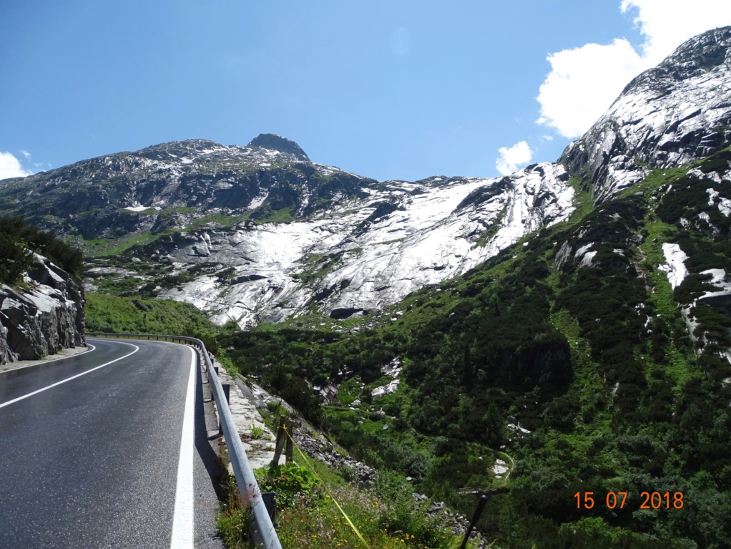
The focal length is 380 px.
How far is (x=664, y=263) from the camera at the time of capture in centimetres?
5243

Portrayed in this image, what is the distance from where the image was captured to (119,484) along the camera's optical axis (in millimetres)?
5753

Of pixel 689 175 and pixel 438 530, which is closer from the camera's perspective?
pixel 438 530

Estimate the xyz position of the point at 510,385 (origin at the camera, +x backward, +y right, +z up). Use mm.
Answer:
(-41598, 15735, -12070)

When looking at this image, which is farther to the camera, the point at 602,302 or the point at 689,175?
the point at 689,175

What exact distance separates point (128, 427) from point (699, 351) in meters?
42.5

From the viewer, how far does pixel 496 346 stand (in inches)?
1816

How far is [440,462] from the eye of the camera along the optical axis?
2966 centimetres

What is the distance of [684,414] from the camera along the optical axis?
26.7 metres

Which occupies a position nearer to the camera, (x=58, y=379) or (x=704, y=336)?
(x=58, y=379)

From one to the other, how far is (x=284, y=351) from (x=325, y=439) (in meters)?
49.8

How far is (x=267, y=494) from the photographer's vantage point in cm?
434

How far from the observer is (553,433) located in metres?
31.5

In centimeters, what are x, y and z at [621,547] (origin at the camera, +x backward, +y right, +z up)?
(-1613, 1078, -1153)

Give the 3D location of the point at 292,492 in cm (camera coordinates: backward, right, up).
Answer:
(-623, -119, -355)

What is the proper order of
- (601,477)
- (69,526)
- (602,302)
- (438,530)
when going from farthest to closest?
1. (602,302)
2. (601,477)
3. (438,530)
4. (69,526)

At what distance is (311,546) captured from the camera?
4674 millimetres

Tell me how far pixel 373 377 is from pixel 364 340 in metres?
16.3

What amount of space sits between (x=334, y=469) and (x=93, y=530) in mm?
8816

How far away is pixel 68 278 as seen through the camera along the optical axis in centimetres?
3046

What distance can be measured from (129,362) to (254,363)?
36.0 metres

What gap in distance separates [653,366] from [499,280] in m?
43.0

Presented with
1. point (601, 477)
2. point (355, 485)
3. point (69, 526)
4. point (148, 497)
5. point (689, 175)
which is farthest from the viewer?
point (689, 175)
